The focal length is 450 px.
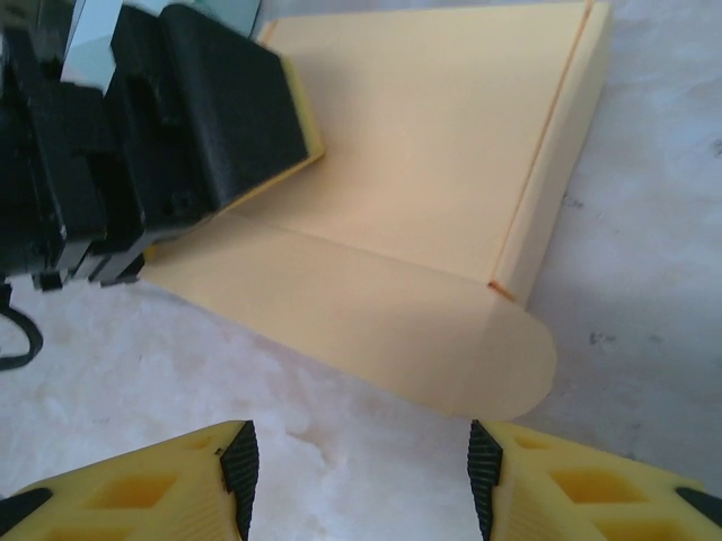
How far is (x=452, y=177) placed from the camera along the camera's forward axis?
14.3cm

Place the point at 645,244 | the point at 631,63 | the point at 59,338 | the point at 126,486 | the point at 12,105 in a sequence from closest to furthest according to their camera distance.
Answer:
1. the point at 126,486
2. the point at 12,105
3. the point at 645,244
4. the point at 631,63
5. the point at 59,338

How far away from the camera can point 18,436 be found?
0.271m

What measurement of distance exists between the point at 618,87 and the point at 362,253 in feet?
0.399

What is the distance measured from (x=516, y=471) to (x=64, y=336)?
0.987ft

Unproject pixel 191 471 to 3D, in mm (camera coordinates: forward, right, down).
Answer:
(68, -26, 30)

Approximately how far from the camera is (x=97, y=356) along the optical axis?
0.260 metres

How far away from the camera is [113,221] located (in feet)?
0.415

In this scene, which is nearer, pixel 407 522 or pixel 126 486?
pixel 126 486

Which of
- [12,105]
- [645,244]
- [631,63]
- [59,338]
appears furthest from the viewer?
[59,338]

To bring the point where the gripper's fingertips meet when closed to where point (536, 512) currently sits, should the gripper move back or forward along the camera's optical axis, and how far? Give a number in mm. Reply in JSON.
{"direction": "back", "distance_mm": 33}

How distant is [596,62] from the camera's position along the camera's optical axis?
0.144 meters

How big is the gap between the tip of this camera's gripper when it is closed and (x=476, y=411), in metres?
0.042

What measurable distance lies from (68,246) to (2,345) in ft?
0.891

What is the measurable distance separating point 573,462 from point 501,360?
54 mm

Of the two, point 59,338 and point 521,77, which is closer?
point 521,77

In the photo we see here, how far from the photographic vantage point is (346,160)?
166 millimetres

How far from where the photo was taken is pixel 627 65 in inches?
6.78

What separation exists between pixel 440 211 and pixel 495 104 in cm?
4.0

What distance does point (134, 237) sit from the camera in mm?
123

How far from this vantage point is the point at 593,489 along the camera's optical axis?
0.071m

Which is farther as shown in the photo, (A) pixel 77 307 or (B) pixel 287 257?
(A) pixel 77 307

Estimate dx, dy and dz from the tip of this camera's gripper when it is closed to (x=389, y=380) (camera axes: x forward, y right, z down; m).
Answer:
(0.037, 0.008, -0.004)

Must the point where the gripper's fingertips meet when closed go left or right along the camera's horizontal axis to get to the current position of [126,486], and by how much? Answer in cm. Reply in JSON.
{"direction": "left", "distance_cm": 3.8}

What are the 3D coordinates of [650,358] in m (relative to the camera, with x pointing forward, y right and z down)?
(0.141, 0.092, 0.027)

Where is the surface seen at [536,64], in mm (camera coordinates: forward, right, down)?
(141, 56, -68)

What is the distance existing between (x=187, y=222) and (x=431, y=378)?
0.266 ft
